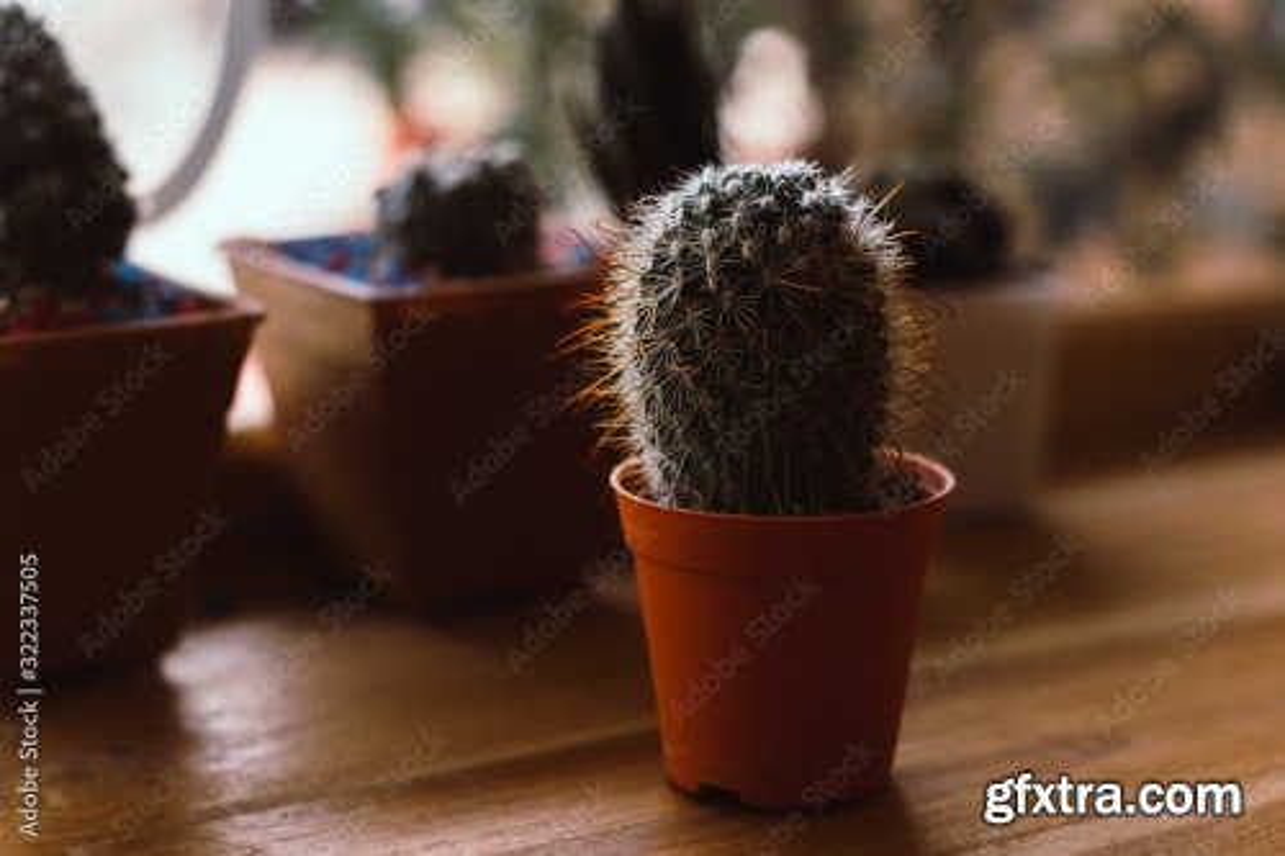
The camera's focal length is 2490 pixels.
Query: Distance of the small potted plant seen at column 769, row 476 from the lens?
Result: Approx. 44.3 cm
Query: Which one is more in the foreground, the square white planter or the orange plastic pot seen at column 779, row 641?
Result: The orange plastic pot
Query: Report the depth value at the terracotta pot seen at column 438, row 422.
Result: Approx. 54.1 cm
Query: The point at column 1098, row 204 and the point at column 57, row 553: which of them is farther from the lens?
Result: The point at column 1098, row 204
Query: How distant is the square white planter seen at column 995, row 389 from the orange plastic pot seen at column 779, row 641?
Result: Approx. 18.4 cm
